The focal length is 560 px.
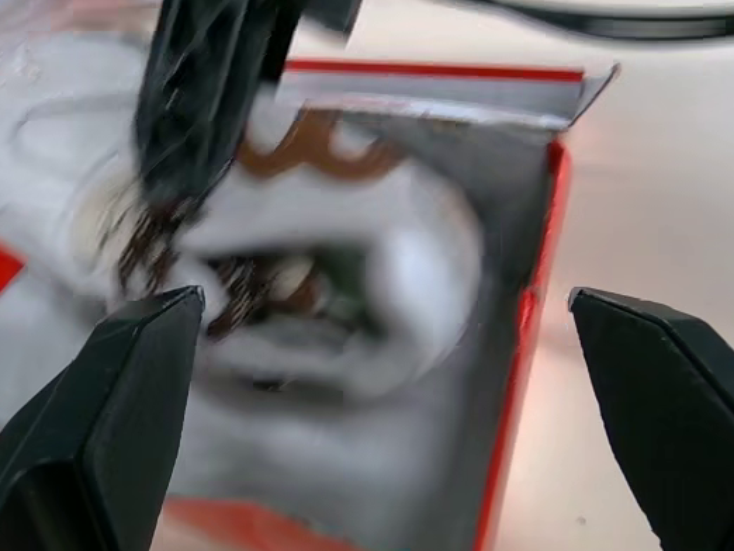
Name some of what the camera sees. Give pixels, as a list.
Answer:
- box [519,364]

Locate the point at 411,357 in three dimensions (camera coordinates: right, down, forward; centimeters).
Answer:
(1.1, 2.1, 14.4)

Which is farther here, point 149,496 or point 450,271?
point 450,271

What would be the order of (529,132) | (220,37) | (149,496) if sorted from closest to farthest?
(149,496) → (220,37) → (529,132)

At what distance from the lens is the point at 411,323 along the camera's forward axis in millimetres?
137

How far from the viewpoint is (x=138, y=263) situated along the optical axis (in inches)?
5.75

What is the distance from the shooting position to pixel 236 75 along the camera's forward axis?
0.450ft

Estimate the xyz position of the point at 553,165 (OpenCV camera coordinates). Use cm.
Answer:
(6.2, -3.7, 18.9)

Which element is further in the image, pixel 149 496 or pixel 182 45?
pixel 182 45

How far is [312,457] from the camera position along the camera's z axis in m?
0.199

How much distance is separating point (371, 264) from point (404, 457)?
0.298 feet

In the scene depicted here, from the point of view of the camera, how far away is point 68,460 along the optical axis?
0.185ft

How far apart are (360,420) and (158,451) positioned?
0.135m

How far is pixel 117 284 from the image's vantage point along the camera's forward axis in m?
0.149

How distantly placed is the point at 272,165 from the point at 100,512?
0.336 ft

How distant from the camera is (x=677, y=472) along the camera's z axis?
73mm

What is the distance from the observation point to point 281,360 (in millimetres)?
153
